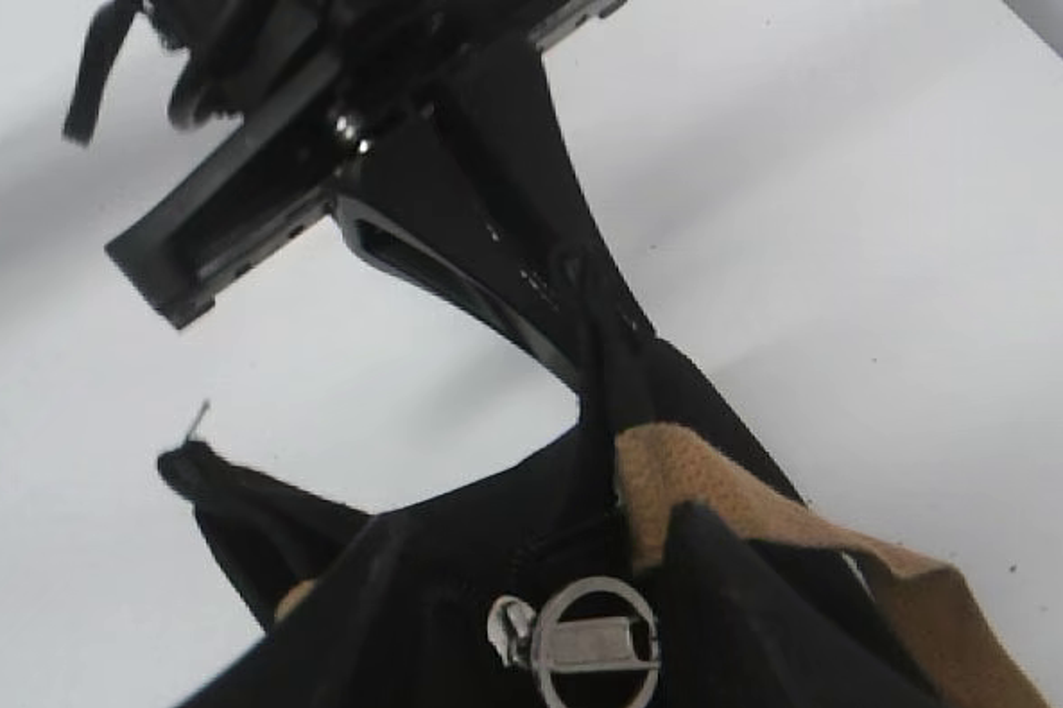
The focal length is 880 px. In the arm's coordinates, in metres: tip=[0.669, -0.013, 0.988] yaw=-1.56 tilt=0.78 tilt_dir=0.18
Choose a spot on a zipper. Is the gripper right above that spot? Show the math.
Zipper: pixel (583, 647)
Where the gripper would land: (565, 602)
Gap right in the picture ≈ 0.003 m
Gap up in the picture ≈ -0.007 m
Picture right, in the arm's axes = (cos(yaw), sin(yaw)) = (cos(-1.56), sin(-1.56)) = (0.011, -1.000)
Picture up, in the arm's axes = (-sin(yaw), cos(yaw)) = (1.000, 0.011)
Move = gap right × picture right + gap up × picture up = 0.003 × (0.011, -1.000) + (-0.007) × (1.000, 0.011) = (-0.007, -0.003) m
Goal = tip + move = (0.669, -0.013) + (-0.007, -0.003) = (0.662, -0.016) m
Length of the move = √((-0.007)² + (-0.003)²) = 0.008 m
Lined up (within 0.02 m)? 0.008 < 0.02, so yes
